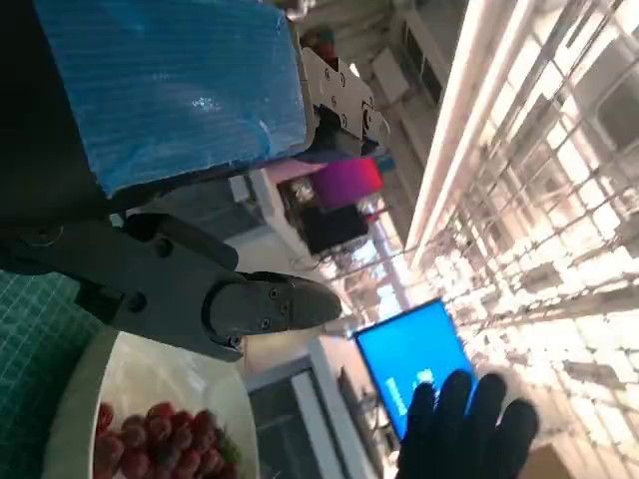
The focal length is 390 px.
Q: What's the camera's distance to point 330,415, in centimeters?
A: Roughly 119 cm.
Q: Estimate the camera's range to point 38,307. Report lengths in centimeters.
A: Roughly 28 cm.
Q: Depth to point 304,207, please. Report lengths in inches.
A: Roughly 76 in.
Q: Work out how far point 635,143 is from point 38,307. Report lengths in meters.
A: Roughly 3.66 m.
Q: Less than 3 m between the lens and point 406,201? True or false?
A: False.
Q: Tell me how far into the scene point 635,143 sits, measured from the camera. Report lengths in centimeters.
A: Roughly 283 cm.
